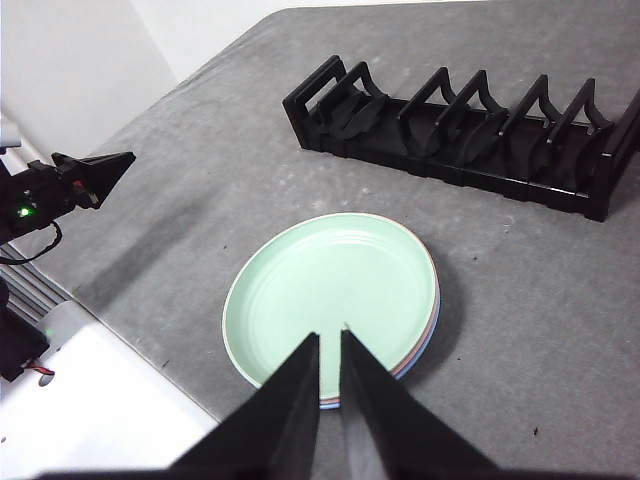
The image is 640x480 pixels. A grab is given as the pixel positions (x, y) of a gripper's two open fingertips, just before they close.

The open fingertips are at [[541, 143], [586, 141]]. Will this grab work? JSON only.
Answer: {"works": true}

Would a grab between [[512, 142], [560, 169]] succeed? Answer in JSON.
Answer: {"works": false, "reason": "blocked"}

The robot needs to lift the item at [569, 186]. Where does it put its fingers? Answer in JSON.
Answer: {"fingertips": [[547, 132], [589, 137]]}

